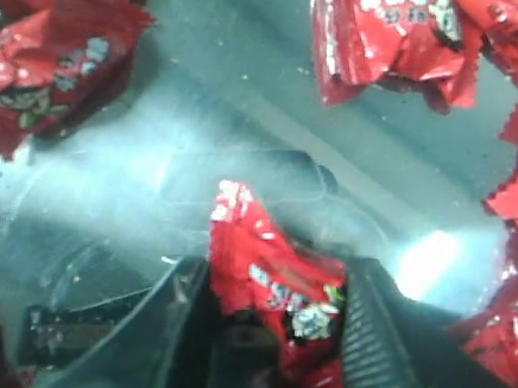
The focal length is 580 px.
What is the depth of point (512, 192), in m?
0.129
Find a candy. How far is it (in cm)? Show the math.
Pixel: (386, 25)
Edges: (313, 22), (473, 26)
Size in the image = sqrt((473 - 313)**2 + (26 - 22)**2) = 160 px
Real size ~ 3.6 cm
Distance from the camera = focal length * real size / size in the image = 580 * 3.6 / 160 = 13.1 cm
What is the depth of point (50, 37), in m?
0.111
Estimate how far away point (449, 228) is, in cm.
13.5
